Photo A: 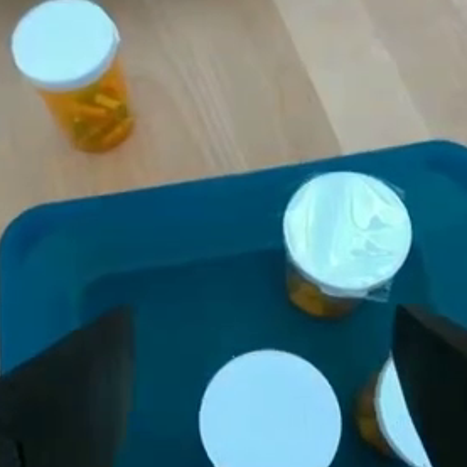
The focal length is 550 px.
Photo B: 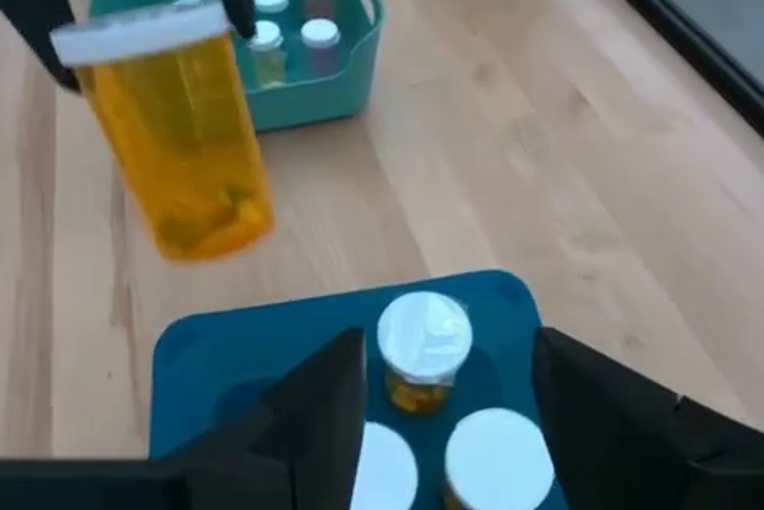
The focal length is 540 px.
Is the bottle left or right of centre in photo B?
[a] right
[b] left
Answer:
b
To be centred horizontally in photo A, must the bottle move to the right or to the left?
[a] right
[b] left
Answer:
a
